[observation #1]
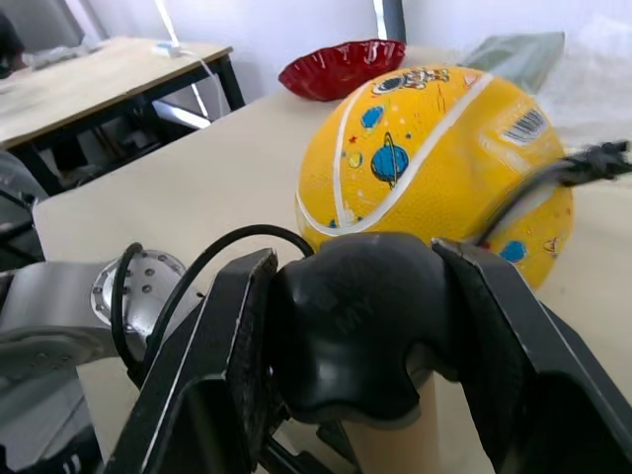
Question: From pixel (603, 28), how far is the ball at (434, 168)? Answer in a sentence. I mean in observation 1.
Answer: The actual distance between pixel (603, 28) and the ball at (434, 168) is close to 0.522 metres.

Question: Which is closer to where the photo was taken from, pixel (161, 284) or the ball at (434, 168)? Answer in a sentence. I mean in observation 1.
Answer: Weighing pixel (161, 284) against the ball at (434, 168) for camera distance, the nearer is the ball at (434, 168).

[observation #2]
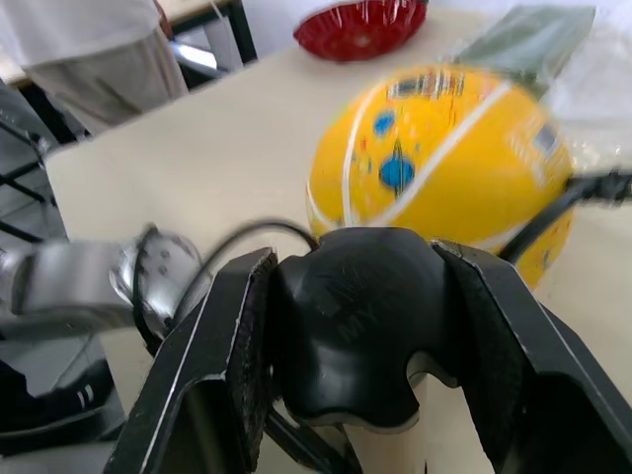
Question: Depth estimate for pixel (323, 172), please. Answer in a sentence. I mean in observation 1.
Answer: Pixel (323, 172) sits 0.228 metres from the camera.

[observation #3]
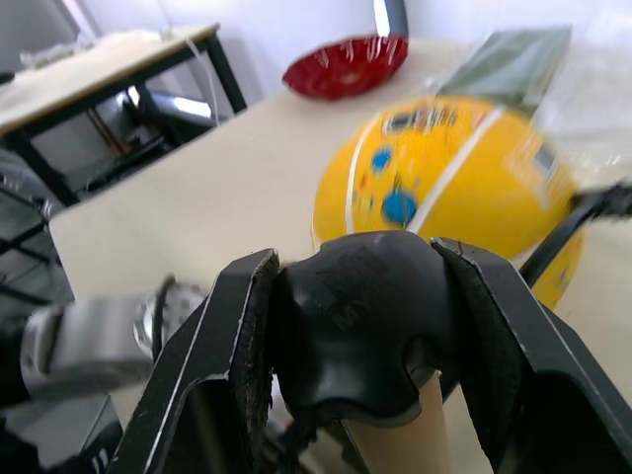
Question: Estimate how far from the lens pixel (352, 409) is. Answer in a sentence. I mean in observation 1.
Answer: The camera is separated from pixel (352, 409) by 0.067 metres.

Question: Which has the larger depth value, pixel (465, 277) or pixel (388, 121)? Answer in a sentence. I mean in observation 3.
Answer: Of pixel (465, 277) and pixel (388, 121), the more distant from the viewpoint is pixel (388, 121).

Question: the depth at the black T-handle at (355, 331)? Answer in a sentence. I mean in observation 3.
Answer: Relative to the camera, the black T-handle at (355, 331) sits at a depth of 0.070 metres.

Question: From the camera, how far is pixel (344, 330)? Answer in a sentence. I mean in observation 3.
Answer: Pixel (344, 330) has a depth from the camera of 0.071 metres.

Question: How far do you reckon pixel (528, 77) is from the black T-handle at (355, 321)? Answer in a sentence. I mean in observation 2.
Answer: The actual distance between pixel (528, 77) and the black T-handle at (355, 321) is close to 0.456 metres.

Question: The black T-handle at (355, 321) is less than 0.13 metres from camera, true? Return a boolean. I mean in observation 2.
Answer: True

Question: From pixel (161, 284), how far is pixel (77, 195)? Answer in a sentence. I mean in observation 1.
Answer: The distance of pixel (161, 284) from pixel (77, 195) is about 0.546 metres.

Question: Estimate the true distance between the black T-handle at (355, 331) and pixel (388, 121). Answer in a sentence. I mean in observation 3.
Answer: In the real scene, the black T-handle at (355, 331) and pixel (388, 121) are separated by 0.199 metres, point to point.

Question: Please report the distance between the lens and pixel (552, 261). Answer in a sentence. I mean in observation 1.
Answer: From where the picture was taken, pixel (552, 261) is about 0.225 metres away.

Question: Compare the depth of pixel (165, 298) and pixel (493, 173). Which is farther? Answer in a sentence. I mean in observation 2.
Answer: Comparing how far pixel (165, 298) and pixel (493, 173) are from the camera, the farther is pixel (165, 298).

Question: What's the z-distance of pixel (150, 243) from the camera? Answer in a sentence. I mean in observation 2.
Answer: Relative to the camera, pixel (150, 243) sits at a depth of 0.257 metres.

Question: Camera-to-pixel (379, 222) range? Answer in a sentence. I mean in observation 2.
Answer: Pixel (379, 222) appears at a camera distance of 0.215 metres.

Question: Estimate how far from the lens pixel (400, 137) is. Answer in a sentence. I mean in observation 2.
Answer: Measured from the camera, pixel (400, 137) is 0.214 metres away.

